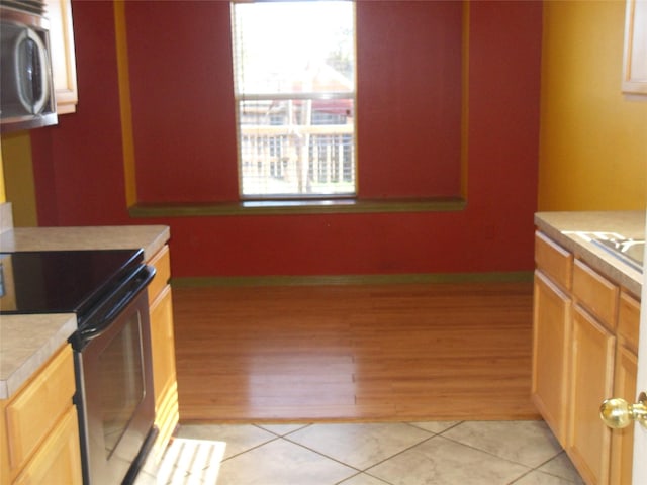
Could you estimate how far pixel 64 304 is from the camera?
82.0 inches

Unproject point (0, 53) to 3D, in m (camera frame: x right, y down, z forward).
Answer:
(-0.91, -0.53, 2.27)

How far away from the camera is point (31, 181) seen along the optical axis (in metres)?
5.44

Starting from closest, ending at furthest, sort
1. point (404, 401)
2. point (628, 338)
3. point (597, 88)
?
point (628, 338), point (404, 401), point (597, 88)

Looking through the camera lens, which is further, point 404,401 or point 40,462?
point 404,401

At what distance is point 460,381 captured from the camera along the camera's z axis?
3.89m

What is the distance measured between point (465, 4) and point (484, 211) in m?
1.43

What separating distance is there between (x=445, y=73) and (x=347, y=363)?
2489 millimetres

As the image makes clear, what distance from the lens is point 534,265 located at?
18.7 feet

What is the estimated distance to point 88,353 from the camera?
81.7 inches

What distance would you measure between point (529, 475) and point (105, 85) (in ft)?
12.8

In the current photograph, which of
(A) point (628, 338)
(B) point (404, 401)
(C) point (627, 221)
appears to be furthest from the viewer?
(B) point (404, 401)

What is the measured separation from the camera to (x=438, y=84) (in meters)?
5.73

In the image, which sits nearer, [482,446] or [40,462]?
[40,462]

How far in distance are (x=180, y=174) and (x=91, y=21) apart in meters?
1.20

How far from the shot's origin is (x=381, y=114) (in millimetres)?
5742

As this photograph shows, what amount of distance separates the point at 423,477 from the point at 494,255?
3010 millimetres

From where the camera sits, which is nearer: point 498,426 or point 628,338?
point 628,338

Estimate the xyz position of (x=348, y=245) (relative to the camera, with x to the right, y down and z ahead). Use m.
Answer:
(0.18, 0.02, 5.77)

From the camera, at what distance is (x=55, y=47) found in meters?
2.97

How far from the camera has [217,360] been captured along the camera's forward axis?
427 centimetres

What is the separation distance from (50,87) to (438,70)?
361cm

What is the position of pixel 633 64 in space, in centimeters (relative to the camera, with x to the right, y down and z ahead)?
(110, -63, 288)
